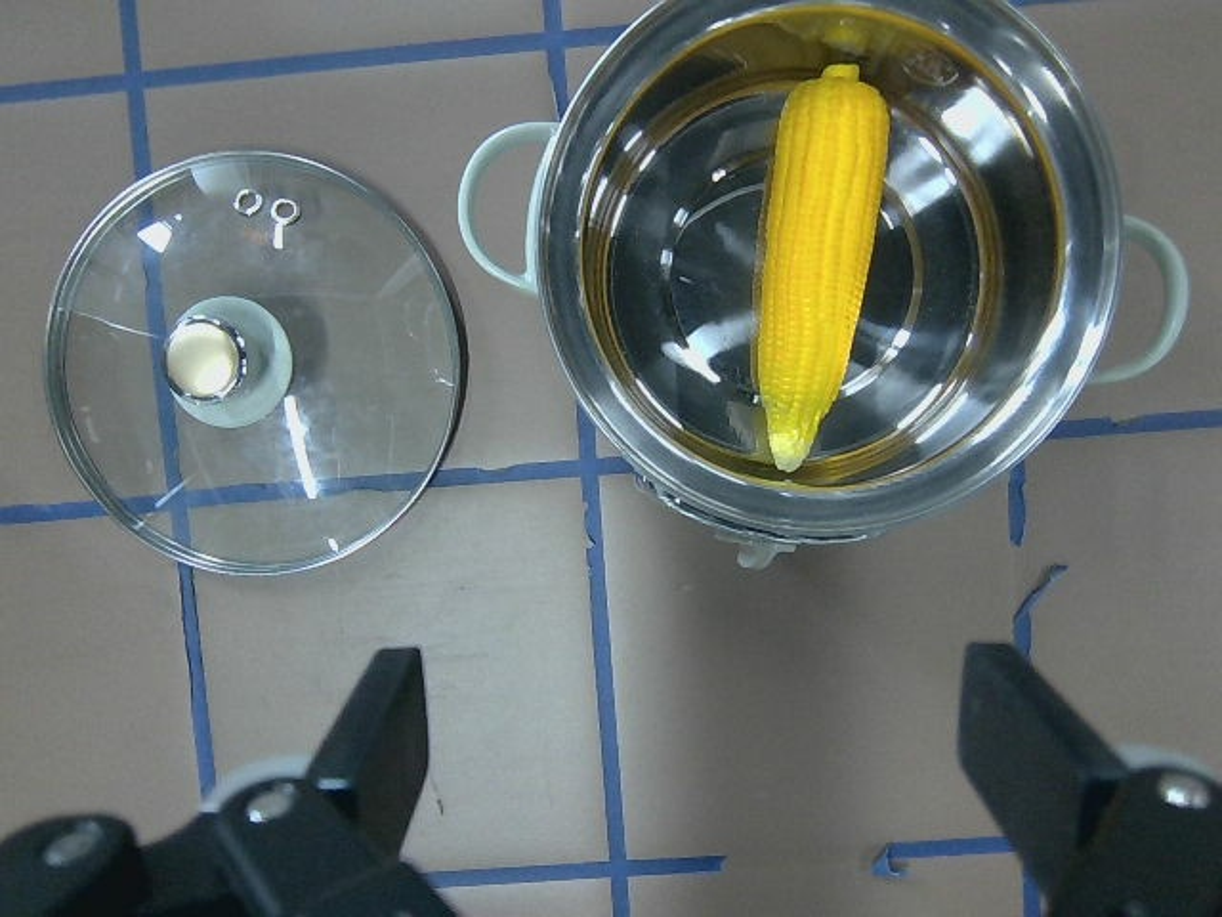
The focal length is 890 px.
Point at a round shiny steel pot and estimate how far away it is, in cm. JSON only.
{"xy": [991, 287], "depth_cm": 42.3}
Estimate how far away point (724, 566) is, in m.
0.508
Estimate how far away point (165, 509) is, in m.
0.516
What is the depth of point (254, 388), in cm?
46.2
